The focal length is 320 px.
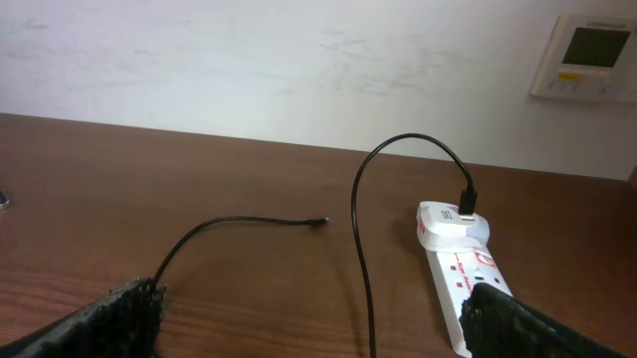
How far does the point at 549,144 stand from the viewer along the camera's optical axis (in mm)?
580

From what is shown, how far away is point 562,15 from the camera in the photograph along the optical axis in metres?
0.48

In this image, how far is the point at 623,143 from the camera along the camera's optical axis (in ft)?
1.86

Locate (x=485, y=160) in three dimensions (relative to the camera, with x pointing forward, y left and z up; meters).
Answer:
(0.607, -0.320, 0.033)

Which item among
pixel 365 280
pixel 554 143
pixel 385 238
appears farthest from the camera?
pixel 554 143

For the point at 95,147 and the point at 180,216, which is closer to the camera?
the point at 180,216

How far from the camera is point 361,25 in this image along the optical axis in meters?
0.52

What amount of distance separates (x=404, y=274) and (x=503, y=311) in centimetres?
27.8

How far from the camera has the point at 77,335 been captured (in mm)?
63

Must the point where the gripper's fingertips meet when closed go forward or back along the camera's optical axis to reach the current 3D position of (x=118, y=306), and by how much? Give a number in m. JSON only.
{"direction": "back", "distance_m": 0.019}

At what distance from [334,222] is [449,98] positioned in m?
0.32

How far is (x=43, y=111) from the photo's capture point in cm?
64.7

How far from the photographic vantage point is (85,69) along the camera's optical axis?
1.952 ft

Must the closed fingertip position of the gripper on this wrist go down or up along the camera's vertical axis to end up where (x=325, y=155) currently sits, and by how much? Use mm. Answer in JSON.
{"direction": "up", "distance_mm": 76}

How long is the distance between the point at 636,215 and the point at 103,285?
2.363 feet

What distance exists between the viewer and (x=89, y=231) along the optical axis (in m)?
0.36

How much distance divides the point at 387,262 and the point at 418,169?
10.20 inches

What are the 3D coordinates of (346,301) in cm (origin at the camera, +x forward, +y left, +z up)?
(30.5, -2.9, -11.7)

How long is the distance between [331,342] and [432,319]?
0.321 feet

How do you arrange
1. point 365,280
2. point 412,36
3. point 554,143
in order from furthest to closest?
point 554,143
point 412,36
point 365,280

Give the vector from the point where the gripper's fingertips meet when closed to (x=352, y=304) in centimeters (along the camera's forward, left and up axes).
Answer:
(20.9, -3.5, -8.5)

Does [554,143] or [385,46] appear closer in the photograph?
[385,46]

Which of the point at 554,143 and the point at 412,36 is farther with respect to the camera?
the point at 554,143

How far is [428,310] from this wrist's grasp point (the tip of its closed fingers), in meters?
0.25

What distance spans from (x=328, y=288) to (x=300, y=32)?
1.348ft

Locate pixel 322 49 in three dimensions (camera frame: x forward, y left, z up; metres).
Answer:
(0.540, -0.012, 0.216)

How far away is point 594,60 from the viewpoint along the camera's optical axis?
19.52 inches
